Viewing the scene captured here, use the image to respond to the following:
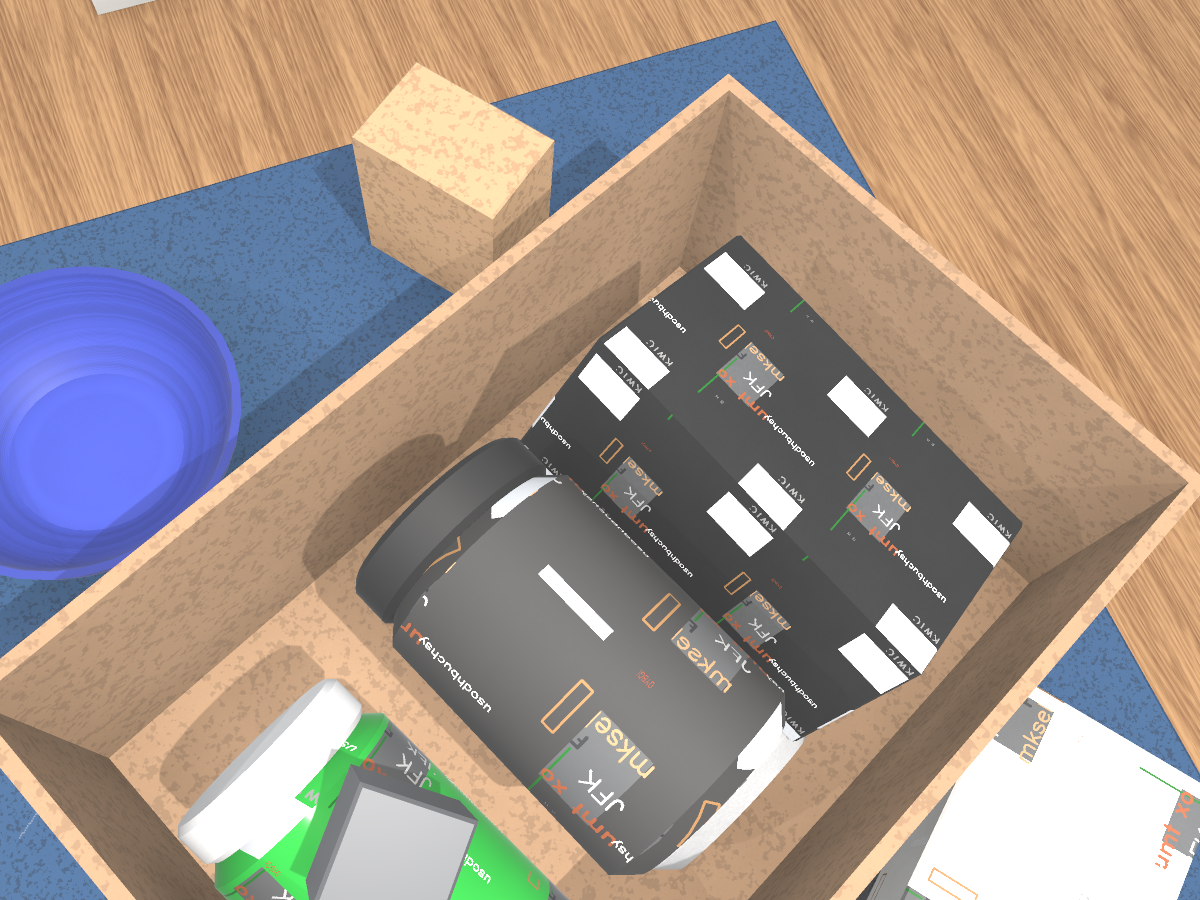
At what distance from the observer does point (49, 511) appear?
449mm

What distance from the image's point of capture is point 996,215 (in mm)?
1512

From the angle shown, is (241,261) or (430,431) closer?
(430,431)

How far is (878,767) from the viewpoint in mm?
415

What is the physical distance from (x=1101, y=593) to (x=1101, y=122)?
1.414 metres

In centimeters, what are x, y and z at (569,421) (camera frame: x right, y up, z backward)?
(-0.9, 0.8, -35.8)

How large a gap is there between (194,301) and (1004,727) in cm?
34.6

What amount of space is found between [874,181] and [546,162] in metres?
1.154

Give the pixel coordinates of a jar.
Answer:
(301, 791)

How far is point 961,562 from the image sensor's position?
13.83 inches

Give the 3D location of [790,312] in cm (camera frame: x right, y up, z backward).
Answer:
(5.9, 4.3, -37.3)

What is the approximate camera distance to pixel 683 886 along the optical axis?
42.0cm

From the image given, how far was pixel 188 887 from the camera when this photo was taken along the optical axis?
0.365 metres

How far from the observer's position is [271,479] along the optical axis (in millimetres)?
351

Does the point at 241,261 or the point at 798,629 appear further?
the point at 241,261

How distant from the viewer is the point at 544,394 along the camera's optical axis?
1.585ft

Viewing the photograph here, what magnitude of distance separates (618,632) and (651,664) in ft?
0.038

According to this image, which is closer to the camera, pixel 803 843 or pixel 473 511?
pixel 473 511
